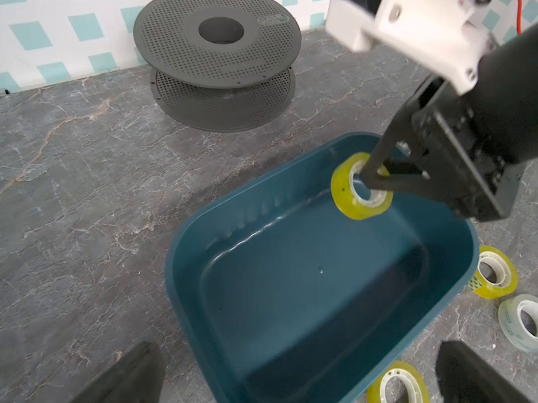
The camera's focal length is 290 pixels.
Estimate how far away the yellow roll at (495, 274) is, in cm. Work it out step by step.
Physical size: about 4.9 cm
Edges: (487, 298), (503, 253)
Size in pixels = sqrt((503 - 487)^2 + (298 - 253)^2) = 48 px
Distance = focal length * physical size / size in pixels = 290 * 4.9 / 48 = 29.6 cm
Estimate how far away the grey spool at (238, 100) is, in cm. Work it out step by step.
Physical size: about 17.6 cm
Edges: (156, 100), (291, 100)
Size in pixels = 291 - 156 = 135 px
Distance = focal length * physical size / size in pixels = 290 * 17.6 / 135 = 37.8 cm
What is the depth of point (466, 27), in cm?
15.0
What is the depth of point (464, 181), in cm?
13.9
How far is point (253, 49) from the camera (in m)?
0.342
